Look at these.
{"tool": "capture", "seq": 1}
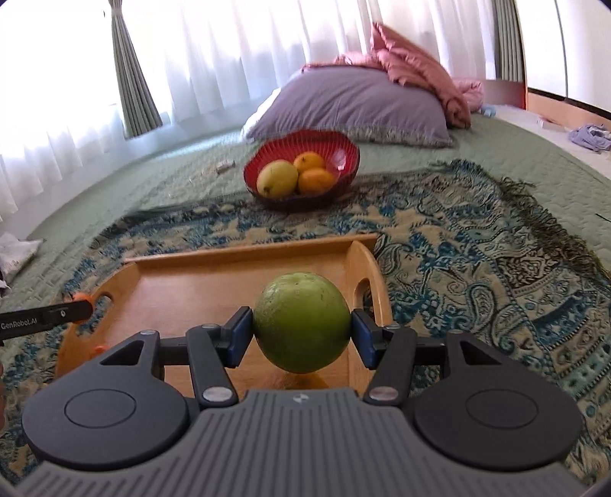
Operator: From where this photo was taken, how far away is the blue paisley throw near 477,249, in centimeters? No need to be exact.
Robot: 29
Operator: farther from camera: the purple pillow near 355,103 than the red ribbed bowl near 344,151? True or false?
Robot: True
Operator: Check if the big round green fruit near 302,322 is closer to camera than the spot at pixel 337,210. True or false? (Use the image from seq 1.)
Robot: True
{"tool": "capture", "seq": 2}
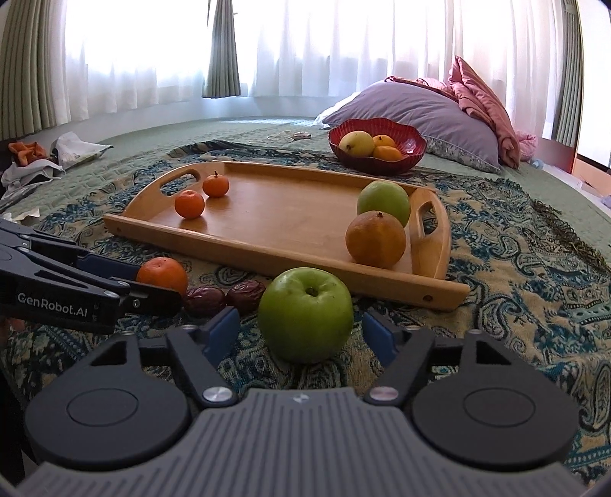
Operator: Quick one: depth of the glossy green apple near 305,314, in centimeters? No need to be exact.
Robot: 14
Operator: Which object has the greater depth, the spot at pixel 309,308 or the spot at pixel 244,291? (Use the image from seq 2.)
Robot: spot at pixel 244,291
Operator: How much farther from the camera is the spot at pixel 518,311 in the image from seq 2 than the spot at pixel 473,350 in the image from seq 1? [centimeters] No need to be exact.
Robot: 11
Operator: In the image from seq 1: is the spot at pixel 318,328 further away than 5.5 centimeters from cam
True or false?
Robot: True
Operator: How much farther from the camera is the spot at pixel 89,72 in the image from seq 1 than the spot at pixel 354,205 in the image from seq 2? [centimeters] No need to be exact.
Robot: 68
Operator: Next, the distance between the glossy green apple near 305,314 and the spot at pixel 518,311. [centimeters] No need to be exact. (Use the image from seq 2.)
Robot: 18
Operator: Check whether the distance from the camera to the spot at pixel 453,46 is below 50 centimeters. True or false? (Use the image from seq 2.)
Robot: False
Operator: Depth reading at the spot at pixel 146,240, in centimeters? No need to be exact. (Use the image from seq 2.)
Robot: 26
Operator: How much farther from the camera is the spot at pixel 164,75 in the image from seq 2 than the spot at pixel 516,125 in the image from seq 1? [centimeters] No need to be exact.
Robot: 45
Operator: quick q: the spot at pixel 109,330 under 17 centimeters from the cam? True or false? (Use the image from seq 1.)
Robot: False
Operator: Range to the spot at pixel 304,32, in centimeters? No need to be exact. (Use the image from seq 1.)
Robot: 116
